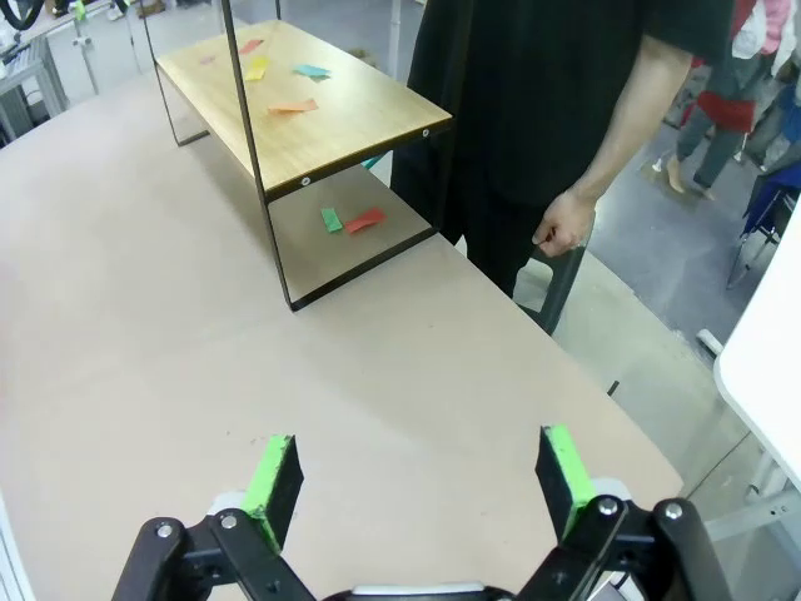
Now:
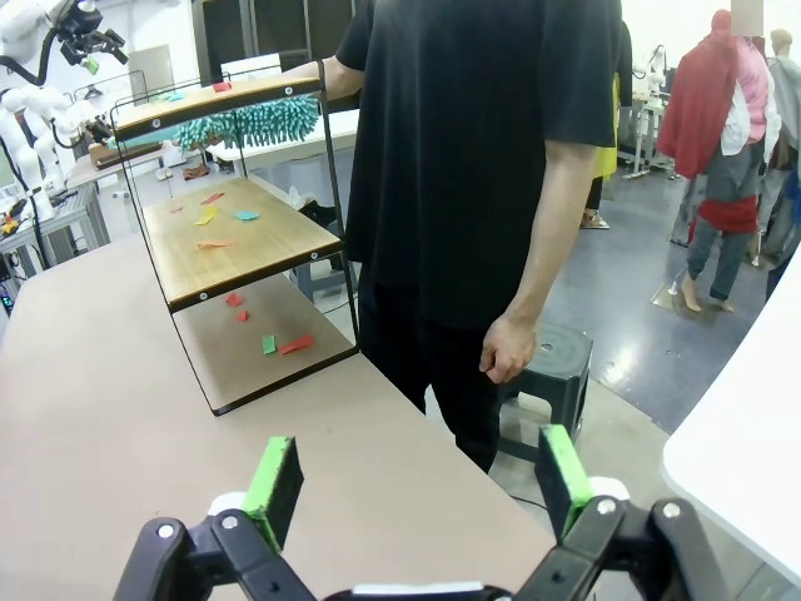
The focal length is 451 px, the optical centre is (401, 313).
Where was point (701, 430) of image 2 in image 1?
[747, 346]
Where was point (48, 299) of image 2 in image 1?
[27, 175]
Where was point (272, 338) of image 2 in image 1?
[333, 212]
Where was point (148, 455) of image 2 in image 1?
[218, 367]
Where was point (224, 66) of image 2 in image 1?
out of view
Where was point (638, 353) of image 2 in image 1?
[623, 224]
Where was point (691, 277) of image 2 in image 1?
[678, 159]
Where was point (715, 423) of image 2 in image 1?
[757, 342]
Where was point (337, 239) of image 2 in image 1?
[447, 114]
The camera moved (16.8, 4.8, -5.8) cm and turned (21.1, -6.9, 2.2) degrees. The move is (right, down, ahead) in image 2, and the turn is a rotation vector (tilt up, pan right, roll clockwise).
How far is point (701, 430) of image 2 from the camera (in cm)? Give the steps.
Same point in image 1: (747, 346)
Lens distortion: too large to triangulate
Estimated depth ≈ 42.7 cm
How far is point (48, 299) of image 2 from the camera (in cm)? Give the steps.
Same point in image 1: (27, 175)
Lens distortion: too large to triangulate
Estimated depth ≈ 79.2 cm
